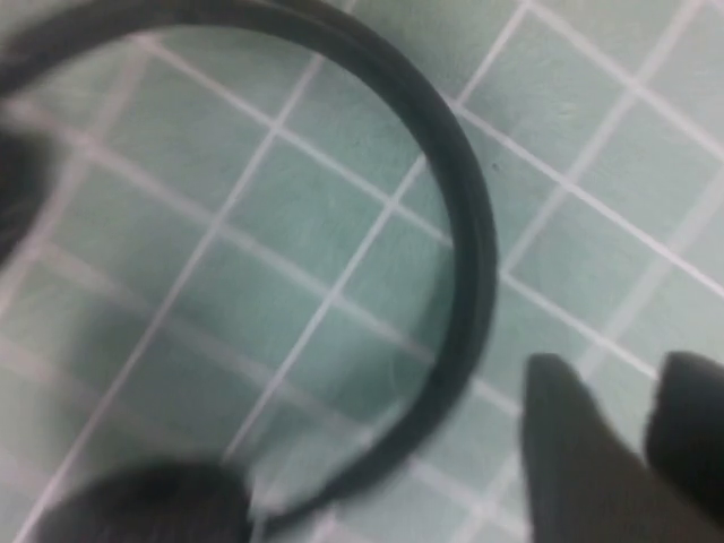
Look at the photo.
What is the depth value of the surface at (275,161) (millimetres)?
approx. 279 millimeters
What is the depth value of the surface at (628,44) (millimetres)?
approx. 292 millimeters
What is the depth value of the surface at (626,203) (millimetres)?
approx. 295 millimeters
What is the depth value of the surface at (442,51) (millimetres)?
approx. 280 millimeters
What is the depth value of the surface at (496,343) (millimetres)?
approx. 293 millimeters
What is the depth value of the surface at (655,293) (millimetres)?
approx. 298 millimeters
